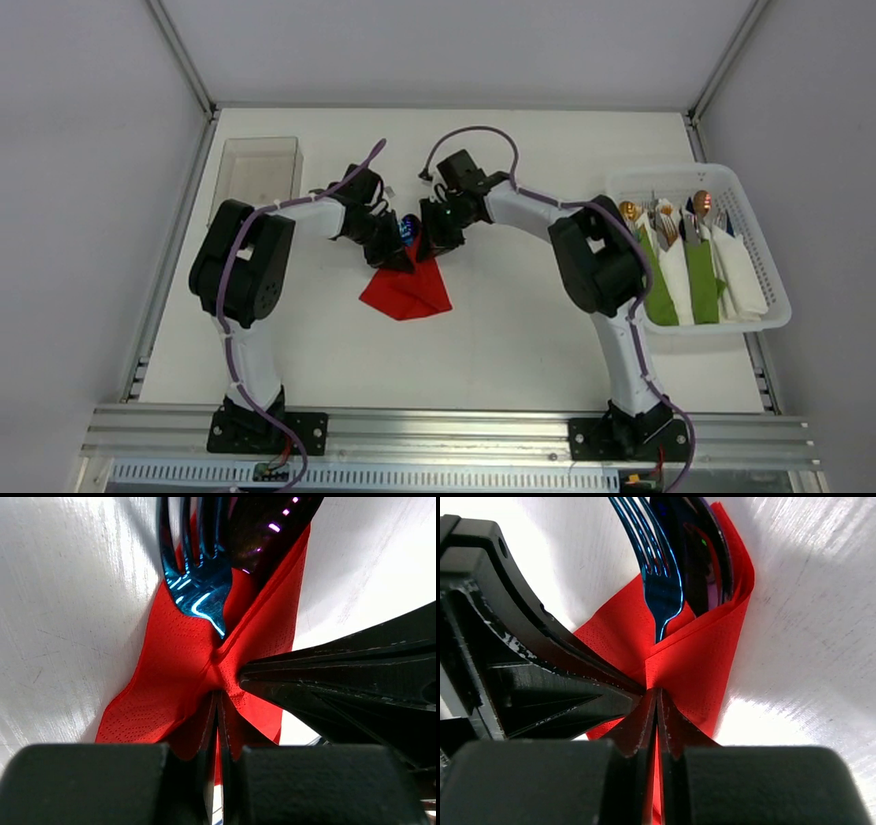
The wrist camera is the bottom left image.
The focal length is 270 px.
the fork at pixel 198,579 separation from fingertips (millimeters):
76
